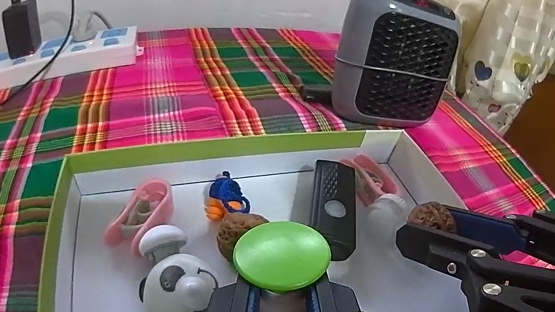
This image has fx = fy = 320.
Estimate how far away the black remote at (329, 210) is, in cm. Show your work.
Physical size ≈ 2.7 cm
Endpoints: (310, 210), (355, 210)
Apparent size = 355 − 310 = 45 px
Depth = focal length × physical size ÷ apparent size = 320 × 2.7 ÷ 45 = 19.2 cm
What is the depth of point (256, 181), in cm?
21.2
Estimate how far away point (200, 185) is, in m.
0.201
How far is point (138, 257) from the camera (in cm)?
15.5
